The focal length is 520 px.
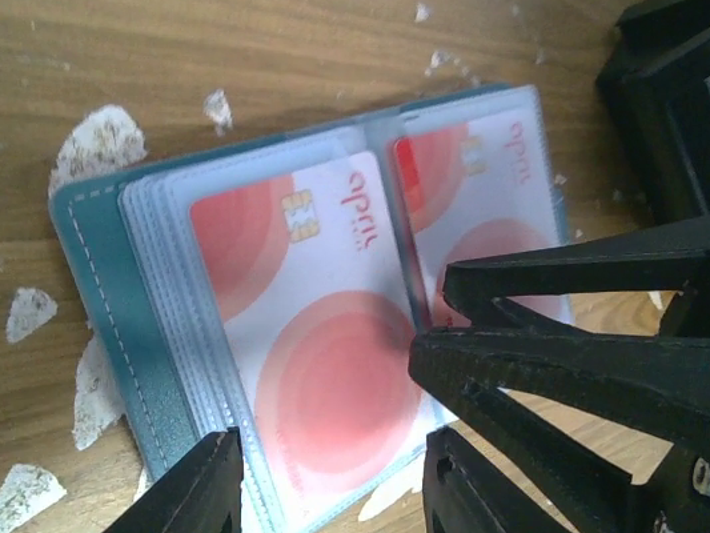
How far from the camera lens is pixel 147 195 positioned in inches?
4.12

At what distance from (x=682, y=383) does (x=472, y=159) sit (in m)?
0.090

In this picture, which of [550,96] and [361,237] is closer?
[361,237]

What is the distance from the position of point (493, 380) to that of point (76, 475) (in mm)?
93

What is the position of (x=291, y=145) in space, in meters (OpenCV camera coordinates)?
(-0.015, -0.029, 0.125)

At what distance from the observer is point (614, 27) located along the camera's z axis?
24.7 centimetres

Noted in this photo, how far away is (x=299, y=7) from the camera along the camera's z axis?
14.1 centimetres

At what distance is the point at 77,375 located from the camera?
108 millimetres

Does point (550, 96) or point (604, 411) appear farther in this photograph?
point (550, 96)

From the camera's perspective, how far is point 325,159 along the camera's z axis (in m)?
0.130

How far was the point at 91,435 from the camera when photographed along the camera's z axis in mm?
110

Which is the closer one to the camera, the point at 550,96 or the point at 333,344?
the point at 333,344

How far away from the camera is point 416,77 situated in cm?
16.9

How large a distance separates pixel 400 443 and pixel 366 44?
0.117 m

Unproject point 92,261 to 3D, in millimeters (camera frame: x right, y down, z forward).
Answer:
(-53, -1, 102)

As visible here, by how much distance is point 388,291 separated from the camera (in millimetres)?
145

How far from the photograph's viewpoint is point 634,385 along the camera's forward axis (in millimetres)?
96

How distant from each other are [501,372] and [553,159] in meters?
0.131

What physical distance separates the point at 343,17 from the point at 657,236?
0.102 m

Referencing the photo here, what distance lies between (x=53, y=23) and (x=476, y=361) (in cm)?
11.5

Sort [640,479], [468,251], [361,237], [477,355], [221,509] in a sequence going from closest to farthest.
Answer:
[221,509] → [477,355] → [361,237] → [468,251] → [640,479]

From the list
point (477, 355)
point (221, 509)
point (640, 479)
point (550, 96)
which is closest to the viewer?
point (221, 509)

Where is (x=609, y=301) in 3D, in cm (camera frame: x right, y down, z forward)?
(11.8, 1.7, 24.8)
